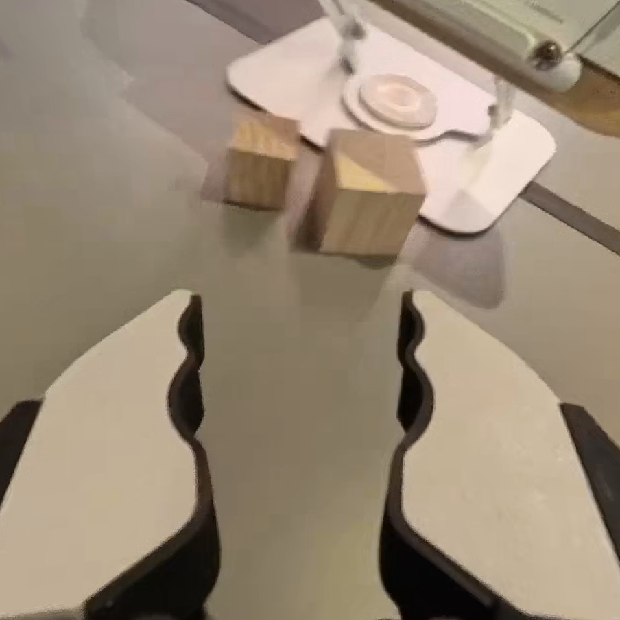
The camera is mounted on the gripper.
In this photo, of the surface at (243, 77) and the surface at (174, 602), the one closer to the camera is the surface at (174, 602).
Judging by eye, the surface at (210, 33) is 17.8 in from the camera.
Of the surface at (148, 372) and the surface at (477, 495), the one farther from the camera is the surface at (148, 372).
The camera is separated from the surface at (313, 352) by 11.5 in.
